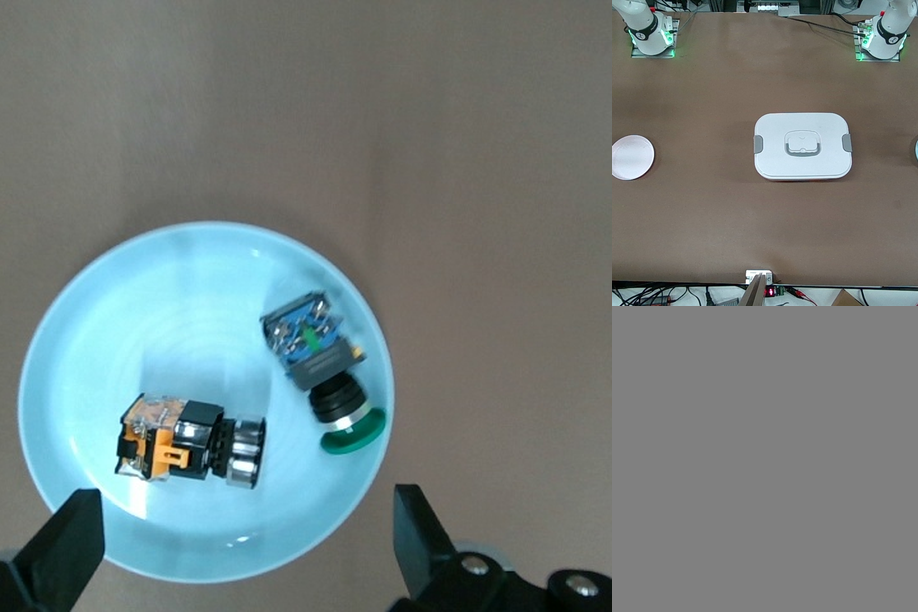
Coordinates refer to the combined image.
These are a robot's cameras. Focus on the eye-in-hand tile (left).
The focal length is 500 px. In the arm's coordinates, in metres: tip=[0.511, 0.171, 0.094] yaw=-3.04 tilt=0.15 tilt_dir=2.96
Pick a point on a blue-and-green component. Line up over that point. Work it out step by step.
Blue-and-green component: pixel (316, 357)
Going straight down, the gripper lands at: (238, 424)
Gap right in the image ~ 0.038 m
Gap up in the image ~ 0.030 m
Image right, in the arm's axes = (cos(yaw), sin(yaw)) = (cos(-3.04), sin(-3.04)) = (-0.995, -0.101)
Image up, in the arm's axes = (-sin(yaw), cos(yaw)) = (0.101, -0.995)
Move = gap right * image right + gap up * image up = 0.038 * (-0.995, -0.101) + 0.030 * (0.101, -0.995) = (-0.035, -0.034) m
Goal = tip + move = (0.511, 0.171) + (-0.035, -0.034) = (0.476, 0.137) m
Distance to move = sqrt((-0.035)**2 + (-0.034)**2) = 0.049 m
Already lined up (within 0.02 m)? 0.049 >= 0.02, so no
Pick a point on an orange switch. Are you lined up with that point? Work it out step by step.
Orange switch: pixel (189, 440)
Going straight down, the gripper lands at: (238, 424)
Gap right in the image ~ -0.023 m
Gap up in the image ~ -0.004 m
Image right, in the arm's axes = (cos(yaw), sin(yaw)) = (cos(-3.04), sin(-3.04)) = (-0.995, -0.101)
Image up, in the arm's axes = (-sin(yaw), cos(yaw)) = (0.101, -0.995)
Move = gap right * image right + gap up * image up = -0.023 * (-0.995, -0.101) + (-0.004) * (0.101, -0.995) = (0.022, 0.006) m
Goal = tip + move = (0.511, 0.171) + (0.022, 0.006) = (0.533, 0.177) m
Distance to move = sqrt(0.022**2 + 0.006**2) = 0.023 m
Lined up (within 0.02 m)? 0.023 >= 0.02, so no
